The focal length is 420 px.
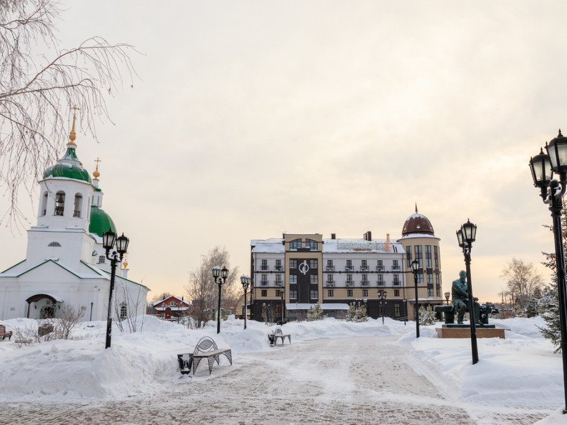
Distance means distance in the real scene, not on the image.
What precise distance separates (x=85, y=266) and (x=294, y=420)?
137 feet

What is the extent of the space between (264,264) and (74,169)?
32.4 m

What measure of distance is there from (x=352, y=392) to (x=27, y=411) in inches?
267

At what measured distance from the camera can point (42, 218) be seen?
145 feet

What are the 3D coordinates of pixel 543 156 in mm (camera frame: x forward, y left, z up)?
(6807, -4278, 922)

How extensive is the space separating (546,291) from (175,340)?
1299 centimetres

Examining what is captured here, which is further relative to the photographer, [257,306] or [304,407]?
[257,306]

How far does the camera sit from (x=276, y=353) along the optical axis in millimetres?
19941

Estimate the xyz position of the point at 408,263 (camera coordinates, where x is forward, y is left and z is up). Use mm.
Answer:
(68620, -20591, -8403)

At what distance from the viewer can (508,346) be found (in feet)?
49.5

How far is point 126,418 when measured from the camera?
25.4 ft

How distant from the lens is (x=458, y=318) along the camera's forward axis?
21.7 meters

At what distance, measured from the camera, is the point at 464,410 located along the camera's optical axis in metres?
7.84

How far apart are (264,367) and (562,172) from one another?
11342 millimetres

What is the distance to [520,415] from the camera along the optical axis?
7.36 metres

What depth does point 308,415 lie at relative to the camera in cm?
768

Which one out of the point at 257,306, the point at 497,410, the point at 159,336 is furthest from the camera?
the point at 257,306

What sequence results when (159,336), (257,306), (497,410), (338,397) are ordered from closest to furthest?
(497,410), (338,397), (159,336), (257,306)

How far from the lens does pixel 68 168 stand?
4281 cm

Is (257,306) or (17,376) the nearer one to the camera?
(17,376)

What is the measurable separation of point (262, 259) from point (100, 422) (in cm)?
6013

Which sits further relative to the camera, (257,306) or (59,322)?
(257,306)

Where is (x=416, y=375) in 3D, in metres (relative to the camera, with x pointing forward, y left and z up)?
(12.34, -3.93, -4.83)
